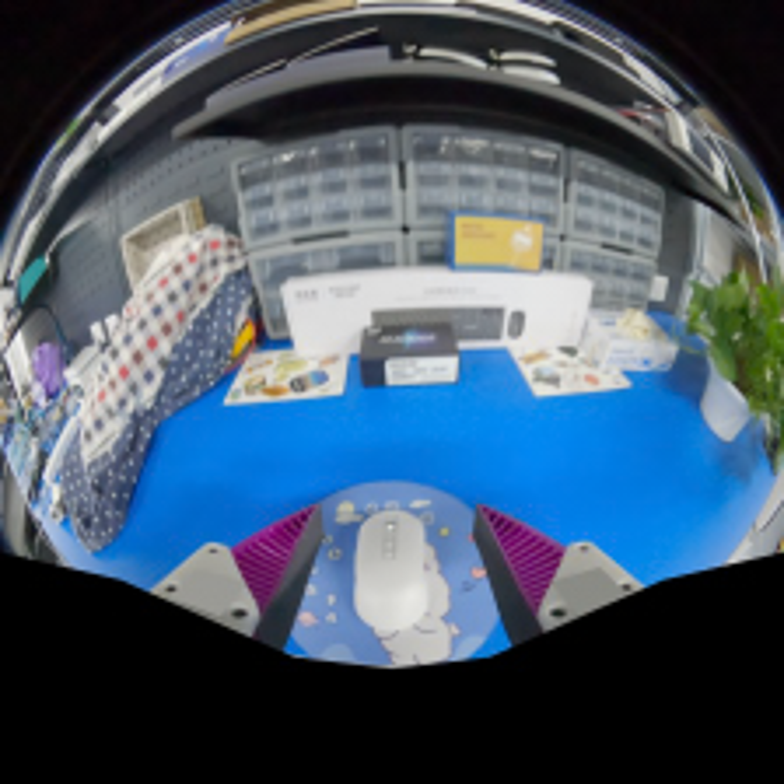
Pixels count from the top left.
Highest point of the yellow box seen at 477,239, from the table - 0.221 m
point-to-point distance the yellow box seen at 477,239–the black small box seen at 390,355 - 0.216 m
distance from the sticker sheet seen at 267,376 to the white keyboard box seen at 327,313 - 0.151 m
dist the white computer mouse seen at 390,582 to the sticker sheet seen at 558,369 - 0.418 m
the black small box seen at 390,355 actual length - 0.129 m
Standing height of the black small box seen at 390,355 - 0.054 m
